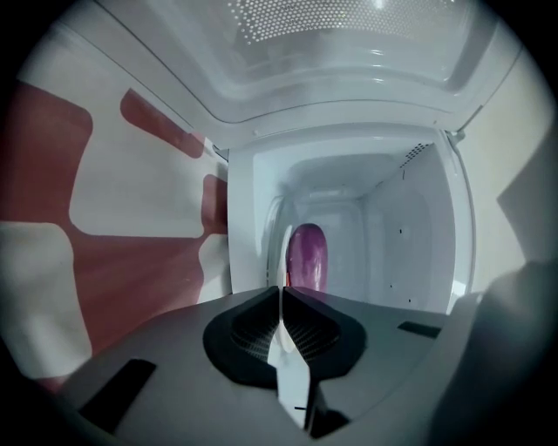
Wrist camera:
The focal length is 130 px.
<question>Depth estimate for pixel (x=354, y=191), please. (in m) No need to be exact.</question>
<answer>0.27 m</answer>
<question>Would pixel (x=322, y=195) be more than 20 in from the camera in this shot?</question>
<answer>No</answer>
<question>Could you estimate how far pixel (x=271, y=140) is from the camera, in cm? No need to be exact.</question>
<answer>10 cm</answer>
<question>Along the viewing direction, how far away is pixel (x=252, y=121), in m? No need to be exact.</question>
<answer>0.08 m</answer>
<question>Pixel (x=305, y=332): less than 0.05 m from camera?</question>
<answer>No</answer>
